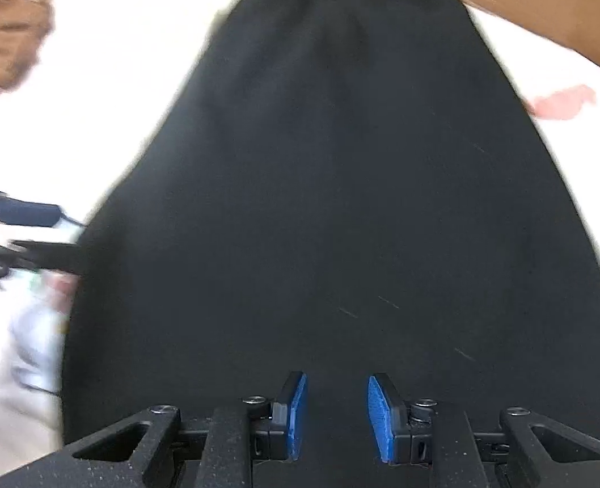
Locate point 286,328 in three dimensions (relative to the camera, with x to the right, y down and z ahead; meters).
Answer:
(-0.008, 0.046, 0.226)

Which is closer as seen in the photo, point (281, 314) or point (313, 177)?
point (281, 314)

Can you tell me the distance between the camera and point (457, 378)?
199 millimetres

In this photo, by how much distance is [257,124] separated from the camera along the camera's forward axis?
0.974 feet

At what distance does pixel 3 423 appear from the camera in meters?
0.228

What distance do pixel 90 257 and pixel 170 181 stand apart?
0.252ft

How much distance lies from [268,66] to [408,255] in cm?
19.5

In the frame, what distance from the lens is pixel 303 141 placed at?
28.5cm

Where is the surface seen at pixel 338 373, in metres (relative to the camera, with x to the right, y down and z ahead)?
(0.019, 0.067, 0.211)

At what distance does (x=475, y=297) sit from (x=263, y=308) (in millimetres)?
119

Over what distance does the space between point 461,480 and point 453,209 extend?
0.207 m

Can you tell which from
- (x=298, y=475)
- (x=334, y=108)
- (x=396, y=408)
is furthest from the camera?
(x=334, y=108)

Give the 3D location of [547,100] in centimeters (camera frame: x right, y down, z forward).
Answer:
(20.4, -12.8, 29.7)

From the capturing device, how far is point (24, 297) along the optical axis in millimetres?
271

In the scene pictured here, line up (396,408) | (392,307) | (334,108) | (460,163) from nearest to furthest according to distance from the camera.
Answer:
(396,408) < (392,307) < (460,163) < (334,108)

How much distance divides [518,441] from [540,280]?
0.174 m

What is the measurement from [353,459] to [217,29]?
0.365 metres

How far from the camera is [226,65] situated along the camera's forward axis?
1.083 ft

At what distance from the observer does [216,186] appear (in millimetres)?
277

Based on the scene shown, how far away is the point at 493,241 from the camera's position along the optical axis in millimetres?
231

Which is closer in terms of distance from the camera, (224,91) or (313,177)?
(313,177)

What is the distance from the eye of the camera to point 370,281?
231 mm

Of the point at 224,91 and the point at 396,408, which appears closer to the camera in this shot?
the point at 396,408
